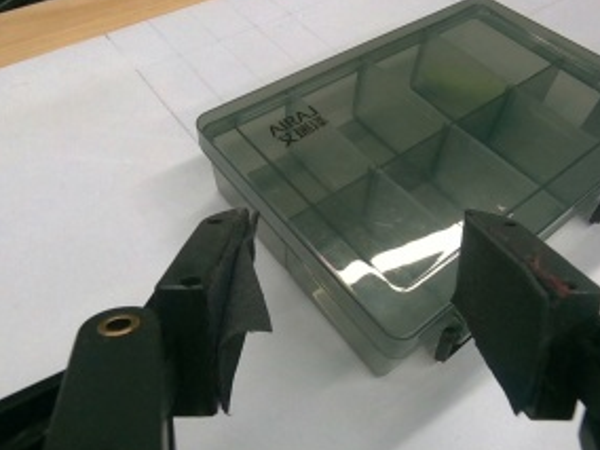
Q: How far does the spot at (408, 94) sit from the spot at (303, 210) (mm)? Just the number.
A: 93
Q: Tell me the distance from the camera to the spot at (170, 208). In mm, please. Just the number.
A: 236
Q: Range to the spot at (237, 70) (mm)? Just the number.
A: 302
